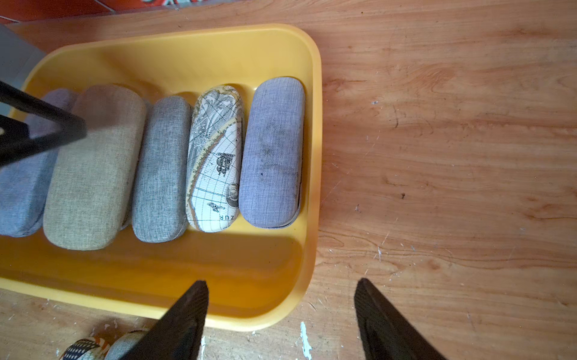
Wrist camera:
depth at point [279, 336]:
19.3cm
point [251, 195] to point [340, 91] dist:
16.3cm
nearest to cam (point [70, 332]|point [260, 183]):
point [260, 183]
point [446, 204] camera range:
19.7cm
